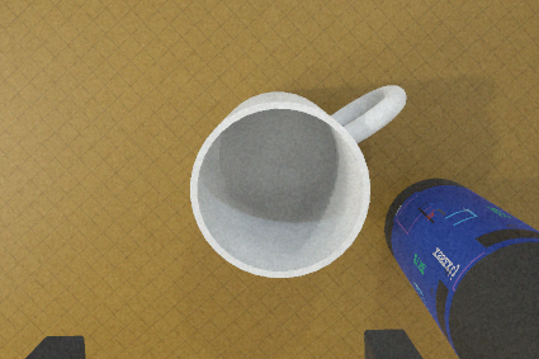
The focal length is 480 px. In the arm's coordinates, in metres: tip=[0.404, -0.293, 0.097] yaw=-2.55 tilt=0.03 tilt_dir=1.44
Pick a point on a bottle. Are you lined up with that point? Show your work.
Bottle: pixel (525, 311)
Going straight down, the gripper lands at: (255, 170)
Offset right in the picture ≈ 0.095 m
Offset up in the picture ≈ -0.022 m
Picture right, in the arm's axes = (cos(yaw), sin(yaw)) = (cos(-2.55), sin(-2.55)) = (-0.830, -0.558)
Picture up, in the arm's axes = (-sin(yaw), cos(yaw)) = (0.558, -0.830)
Move = offset right × picture right + offset up × picture up = 0.095 × (-0.830, -0.558) + (-0.022) × (0.558, -0.830) = (-0.091, -0.035) m
Goal = tip + move = (0.404, -0.293) + (-0.091, -0.035) = (0.313, -0.328) m
Distance to move = √((-0.091)² + (-0.035)²) = 0.097 m
Lined up (within 0.02 m)? 0.097 ≥ 0.02, so no
